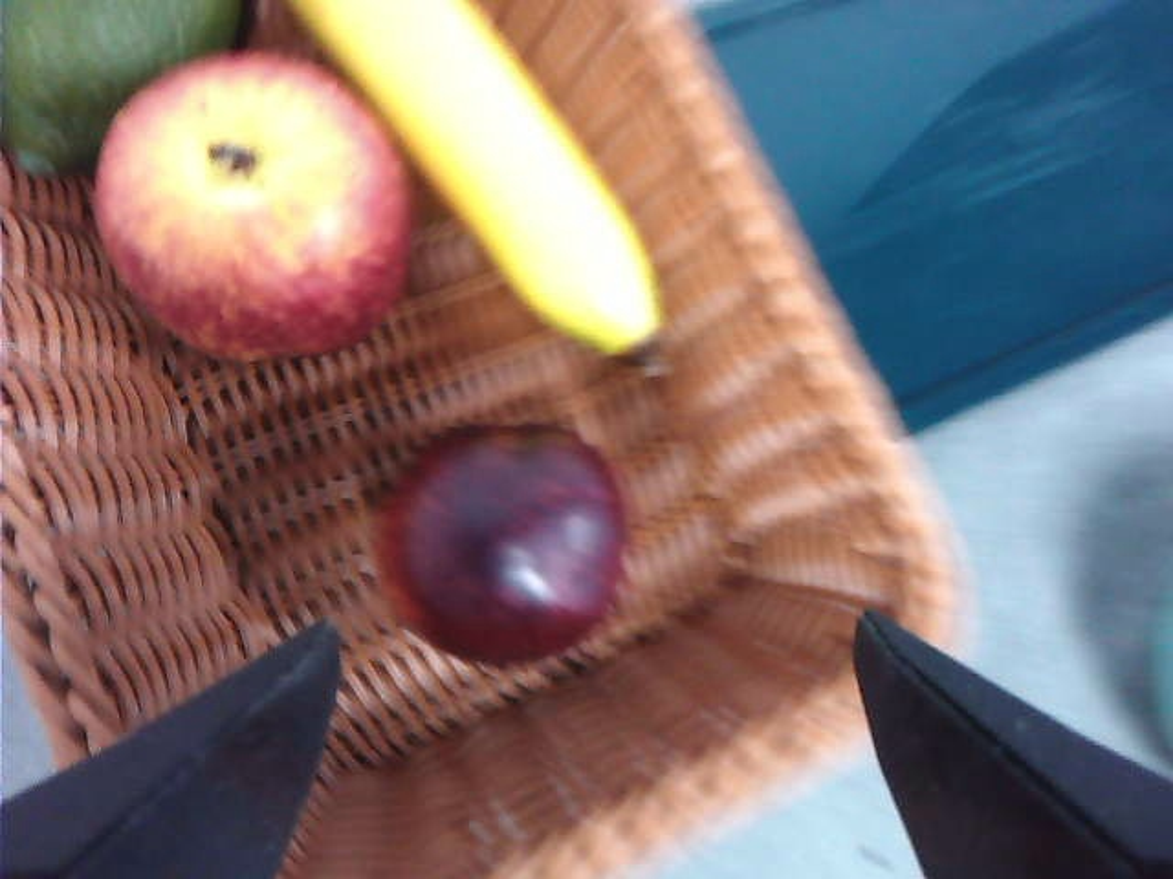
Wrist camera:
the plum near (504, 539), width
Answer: 0.056 metres wide.
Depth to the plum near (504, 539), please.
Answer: Somewhere near 0.174 metres.
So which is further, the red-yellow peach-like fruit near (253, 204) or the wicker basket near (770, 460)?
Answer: I think the wicker basket.
